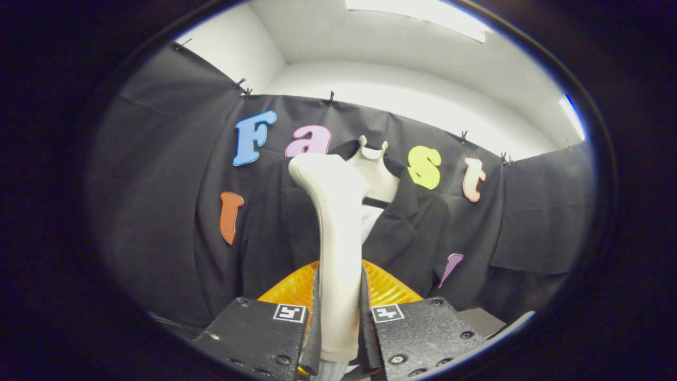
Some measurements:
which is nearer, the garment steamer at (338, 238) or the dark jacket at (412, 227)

the garment steamer

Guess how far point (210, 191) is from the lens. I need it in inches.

29.0 inches

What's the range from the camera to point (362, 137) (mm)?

333 millimeters

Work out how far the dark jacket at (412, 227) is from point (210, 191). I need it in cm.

95.8 centimeters

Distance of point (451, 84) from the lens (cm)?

101.2 centimeters

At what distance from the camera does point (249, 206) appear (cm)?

30.3 centimeters

